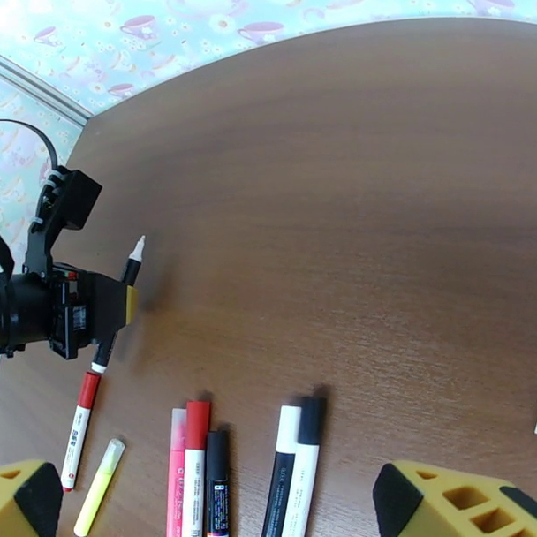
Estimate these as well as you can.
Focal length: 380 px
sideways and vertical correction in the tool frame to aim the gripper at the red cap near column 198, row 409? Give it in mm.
Left: 25 mm, then down: 120 mm.
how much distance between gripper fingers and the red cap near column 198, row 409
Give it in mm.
193 mm.
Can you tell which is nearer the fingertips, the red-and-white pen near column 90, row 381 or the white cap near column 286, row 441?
The white cap.
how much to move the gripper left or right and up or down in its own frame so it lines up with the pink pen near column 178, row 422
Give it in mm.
Left: 42 mm, then down: 136 mm.
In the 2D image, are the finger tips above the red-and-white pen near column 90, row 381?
No.
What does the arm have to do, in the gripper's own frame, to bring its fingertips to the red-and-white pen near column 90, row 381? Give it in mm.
Left: 148 mm, then down: 165 mm, then forward: 229 mm.
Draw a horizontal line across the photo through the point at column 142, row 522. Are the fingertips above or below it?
Above.
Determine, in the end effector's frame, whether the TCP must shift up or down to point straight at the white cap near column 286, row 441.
Down.
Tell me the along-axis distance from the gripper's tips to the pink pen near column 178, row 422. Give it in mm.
149 mm.
